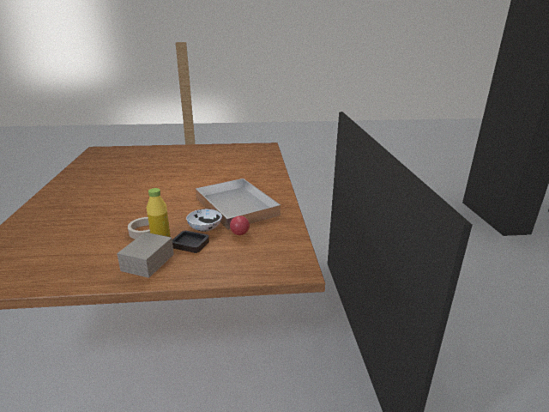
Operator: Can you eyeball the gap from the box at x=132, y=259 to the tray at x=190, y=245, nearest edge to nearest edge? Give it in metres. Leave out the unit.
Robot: 0.026
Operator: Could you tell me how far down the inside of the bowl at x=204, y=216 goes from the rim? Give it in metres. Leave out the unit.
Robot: 0.036
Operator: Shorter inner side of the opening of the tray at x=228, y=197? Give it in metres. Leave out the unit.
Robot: 0.177
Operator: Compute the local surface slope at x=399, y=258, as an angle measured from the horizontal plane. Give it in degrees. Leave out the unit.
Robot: 90
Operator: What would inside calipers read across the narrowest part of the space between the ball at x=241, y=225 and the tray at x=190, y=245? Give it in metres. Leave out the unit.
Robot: 0.066
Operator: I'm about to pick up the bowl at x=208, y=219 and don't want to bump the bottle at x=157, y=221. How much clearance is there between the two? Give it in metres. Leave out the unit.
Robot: 0.057
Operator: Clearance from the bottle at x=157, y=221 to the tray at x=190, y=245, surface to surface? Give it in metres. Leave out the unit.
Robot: 0.018
